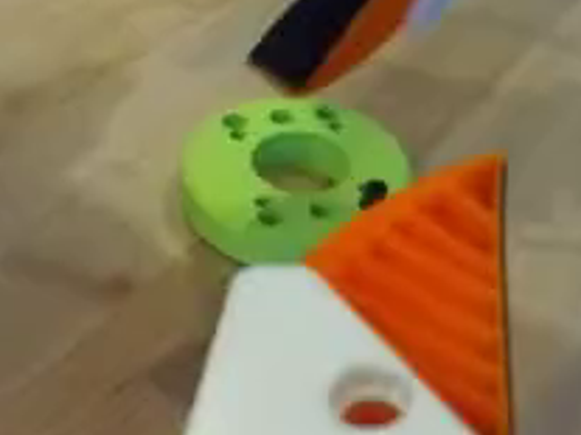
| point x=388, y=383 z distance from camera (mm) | 110 |
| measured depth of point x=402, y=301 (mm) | 124 |
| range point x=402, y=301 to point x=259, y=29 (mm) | 399 |
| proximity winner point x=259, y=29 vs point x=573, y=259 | point x=573, y=259 |
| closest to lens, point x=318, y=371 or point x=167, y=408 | point x=318, y=371 |
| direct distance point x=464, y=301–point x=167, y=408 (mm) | 232 |
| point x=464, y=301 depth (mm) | 124 |
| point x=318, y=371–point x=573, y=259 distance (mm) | 315 |
